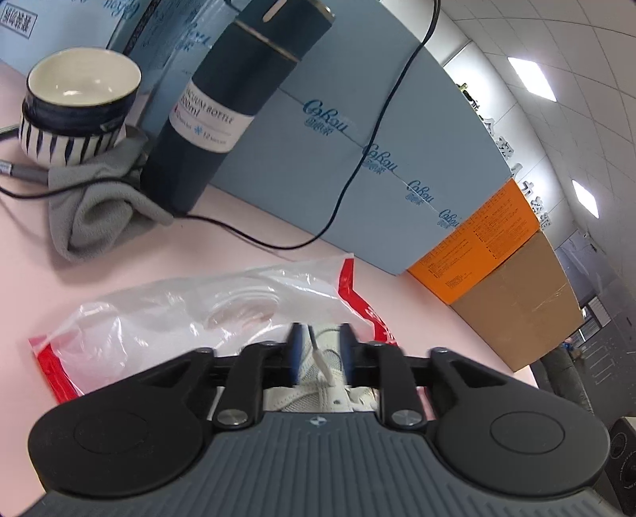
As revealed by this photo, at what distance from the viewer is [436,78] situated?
27.1cm

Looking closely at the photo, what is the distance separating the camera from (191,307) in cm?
19.3

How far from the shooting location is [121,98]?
0.562 feet

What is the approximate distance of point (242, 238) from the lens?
1.015 ft

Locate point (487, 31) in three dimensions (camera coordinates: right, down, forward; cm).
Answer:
(201.2, -272.0, 232.6)

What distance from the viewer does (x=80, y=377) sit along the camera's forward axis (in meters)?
0.113

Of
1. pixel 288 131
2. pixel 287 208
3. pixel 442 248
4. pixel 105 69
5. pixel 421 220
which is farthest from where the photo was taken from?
pixel 442 248

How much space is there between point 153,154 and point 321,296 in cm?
20.3

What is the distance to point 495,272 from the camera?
0.577 m

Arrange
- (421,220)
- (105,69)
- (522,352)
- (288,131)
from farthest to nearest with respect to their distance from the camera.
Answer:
(522,352), (421,220), (288,131), (105,69)

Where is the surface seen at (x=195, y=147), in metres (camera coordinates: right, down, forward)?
(-0.096, -0.088, 0.209)

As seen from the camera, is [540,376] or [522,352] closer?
[522,352]

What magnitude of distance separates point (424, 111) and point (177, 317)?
32.5cm

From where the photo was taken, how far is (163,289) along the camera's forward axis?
0.173m

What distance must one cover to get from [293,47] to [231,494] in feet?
0.774

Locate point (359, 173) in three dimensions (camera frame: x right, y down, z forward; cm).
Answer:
(5.0, -10.4, 35.0)

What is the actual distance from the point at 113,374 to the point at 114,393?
0.101 metres

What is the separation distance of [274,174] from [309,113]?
8.3cm

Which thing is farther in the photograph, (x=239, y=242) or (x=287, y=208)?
(x=287, y=208)

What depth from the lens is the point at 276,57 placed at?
0.176 metres

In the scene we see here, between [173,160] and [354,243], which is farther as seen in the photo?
[354,243]

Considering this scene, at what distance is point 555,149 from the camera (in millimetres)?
3341

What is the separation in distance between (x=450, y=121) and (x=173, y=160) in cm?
31.1
